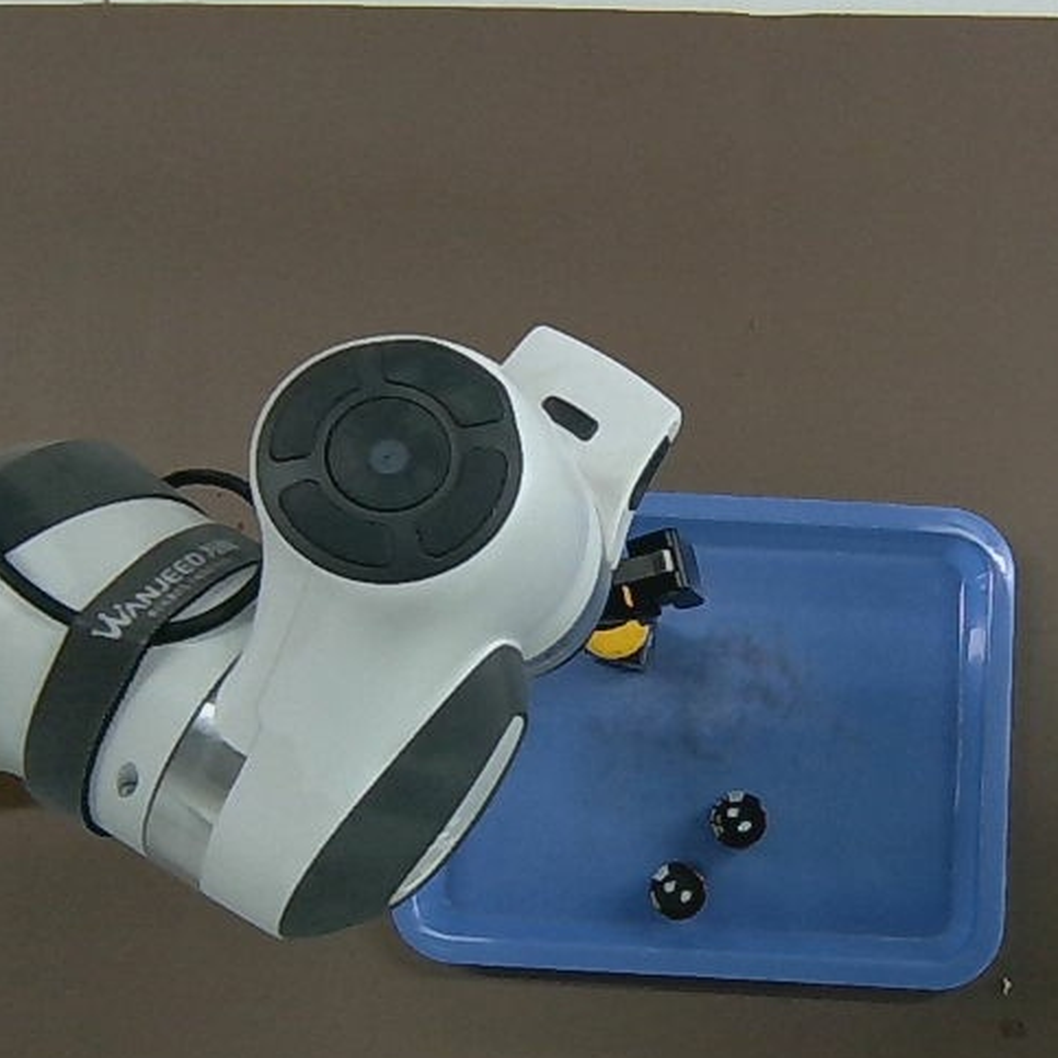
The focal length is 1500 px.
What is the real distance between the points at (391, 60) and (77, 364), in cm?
25.7
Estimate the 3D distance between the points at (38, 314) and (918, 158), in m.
0.53
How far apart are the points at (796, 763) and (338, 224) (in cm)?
41.6
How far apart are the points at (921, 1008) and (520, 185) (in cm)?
53.0
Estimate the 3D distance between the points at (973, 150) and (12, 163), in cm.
56.8
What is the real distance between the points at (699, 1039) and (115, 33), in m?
0.68
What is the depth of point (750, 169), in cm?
88.8
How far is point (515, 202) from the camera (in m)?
0.89
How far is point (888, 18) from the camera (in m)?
0.90
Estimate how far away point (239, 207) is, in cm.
88.6
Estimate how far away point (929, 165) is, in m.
0.89
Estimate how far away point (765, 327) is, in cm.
88.0
